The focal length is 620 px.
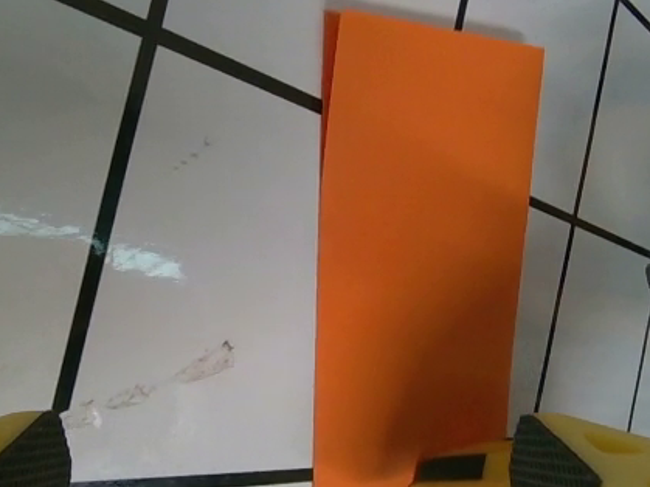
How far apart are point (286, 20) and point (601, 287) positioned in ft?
0.677

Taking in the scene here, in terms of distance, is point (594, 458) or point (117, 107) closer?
point (594, 458)

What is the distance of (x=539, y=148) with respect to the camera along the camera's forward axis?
0.239 m

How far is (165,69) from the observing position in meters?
0.132

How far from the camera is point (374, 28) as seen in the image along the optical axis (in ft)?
0.565

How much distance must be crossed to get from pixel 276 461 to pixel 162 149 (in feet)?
0.296

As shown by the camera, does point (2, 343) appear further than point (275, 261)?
No

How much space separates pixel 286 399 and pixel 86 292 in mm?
66

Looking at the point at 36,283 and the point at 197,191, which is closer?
the point at 36,283

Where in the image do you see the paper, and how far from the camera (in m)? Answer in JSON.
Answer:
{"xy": [425, 244], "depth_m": 0.198}

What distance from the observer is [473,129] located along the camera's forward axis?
0.204m

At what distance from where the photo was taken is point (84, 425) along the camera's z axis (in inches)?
5.12

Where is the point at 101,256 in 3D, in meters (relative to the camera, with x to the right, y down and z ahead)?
(-0.048, 0.003, 0.128)

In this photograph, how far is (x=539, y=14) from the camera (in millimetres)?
228

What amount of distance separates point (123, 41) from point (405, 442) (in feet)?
0.493

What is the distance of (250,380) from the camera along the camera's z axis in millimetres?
159

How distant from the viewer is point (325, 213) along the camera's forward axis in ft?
0.554

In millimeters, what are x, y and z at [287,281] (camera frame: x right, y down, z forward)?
(-10, 10, 163)
